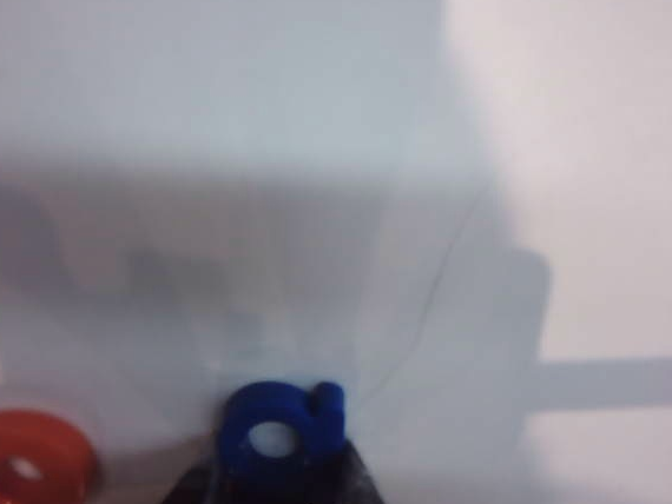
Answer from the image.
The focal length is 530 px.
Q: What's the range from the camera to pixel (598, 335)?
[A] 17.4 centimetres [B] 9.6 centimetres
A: B
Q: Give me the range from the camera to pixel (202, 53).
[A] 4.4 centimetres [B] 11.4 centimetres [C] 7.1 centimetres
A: C
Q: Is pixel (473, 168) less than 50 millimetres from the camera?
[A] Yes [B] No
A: B
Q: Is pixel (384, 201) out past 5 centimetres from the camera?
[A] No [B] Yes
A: B
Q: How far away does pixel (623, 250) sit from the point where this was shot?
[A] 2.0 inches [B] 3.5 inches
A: B
